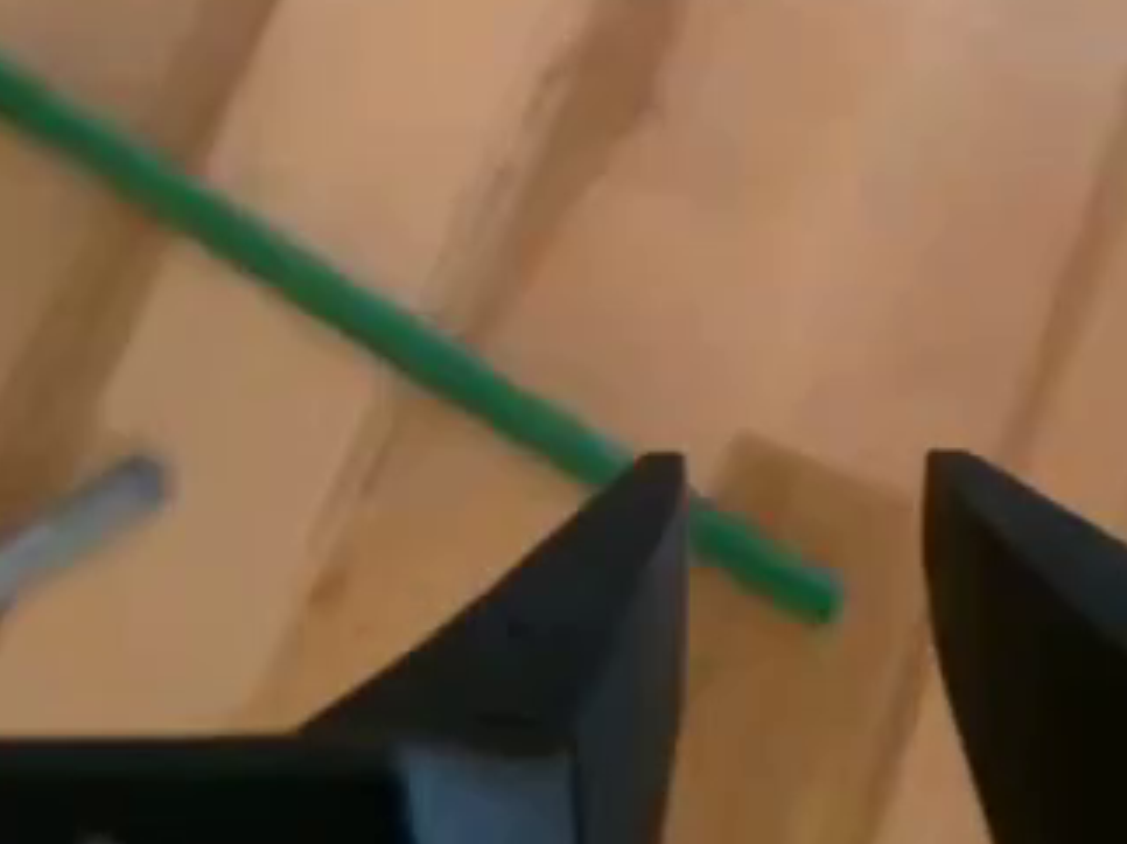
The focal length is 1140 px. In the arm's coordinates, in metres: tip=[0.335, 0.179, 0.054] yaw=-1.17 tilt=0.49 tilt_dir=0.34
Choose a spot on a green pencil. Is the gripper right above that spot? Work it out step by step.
Green pencil: at (274, 281)
Spot straight below the gripper: (768, 485)
Offset right in the image ~ -0.071 m
Offset up in the image ~ 0.029 m
Image right, in the arm's axes = (cos(yaw), sin(yaw)) = (cos(-1.17), sin(-1.17)) = (0.390, -0.921)
Image up, in the arm's axes = (-sin(yaw), cos(yaw)) = (0.921, 0.390)
Move = offset right * image right + offset up * image up = -0.071 * (0.390, -0.921) + 0.029 * (0.921, 0.390) = (-0.001, 0.077) m
Target = tip + move = (0.335, 0.179) + (-0.001, 0.077) = (0.334, 0.256) m
Distance to move = sqrt((-0.001)**2 + 0.077**2) = 0.077 m
Lined up (within 0.02 m)? 0.077 >= 0.02, so no
